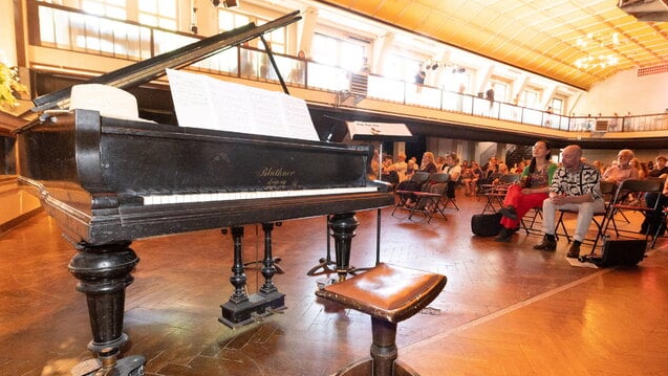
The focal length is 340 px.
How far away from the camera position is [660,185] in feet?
13.7

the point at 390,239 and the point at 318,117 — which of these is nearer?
the point at 318,117

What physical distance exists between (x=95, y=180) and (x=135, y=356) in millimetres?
833

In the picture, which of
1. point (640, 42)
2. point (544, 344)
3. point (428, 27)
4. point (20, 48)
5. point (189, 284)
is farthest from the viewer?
point (640, 42)

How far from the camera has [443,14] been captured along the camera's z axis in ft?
41.7

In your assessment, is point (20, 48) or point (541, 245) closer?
point (541, 245)

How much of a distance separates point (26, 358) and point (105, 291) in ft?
3.49

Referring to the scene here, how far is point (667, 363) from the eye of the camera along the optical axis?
161 cm

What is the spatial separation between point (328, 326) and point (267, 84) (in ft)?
26.0

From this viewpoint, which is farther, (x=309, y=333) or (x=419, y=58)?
(x=419, y=58)

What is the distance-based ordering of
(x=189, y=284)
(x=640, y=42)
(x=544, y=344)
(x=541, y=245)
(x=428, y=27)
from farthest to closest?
(x=640, y=42), (x=428, y=27), (x=541, y=245), (x=189, y=284), (x=544, y=344)

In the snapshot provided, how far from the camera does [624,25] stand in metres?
14.3

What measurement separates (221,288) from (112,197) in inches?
69.7

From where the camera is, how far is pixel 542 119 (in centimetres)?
1683

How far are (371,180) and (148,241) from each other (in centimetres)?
346

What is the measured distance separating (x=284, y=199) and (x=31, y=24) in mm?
7914

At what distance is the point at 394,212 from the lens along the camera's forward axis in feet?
24.1

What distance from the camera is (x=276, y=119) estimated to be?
1.99 meters

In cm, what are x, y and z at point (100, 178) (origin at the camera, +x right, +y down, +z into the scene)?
(-81, -3, 128)

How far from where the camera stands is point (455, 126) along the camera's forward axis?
13368 mm

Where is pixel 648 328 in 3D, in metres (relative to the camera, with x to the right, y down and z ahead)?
(2.03, 0.91, 2.00)

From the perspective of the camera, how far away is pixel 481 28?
1370 cm

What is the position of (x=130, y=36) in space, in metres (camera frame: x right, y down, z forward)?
(-4.18, -3.13, 7.67)
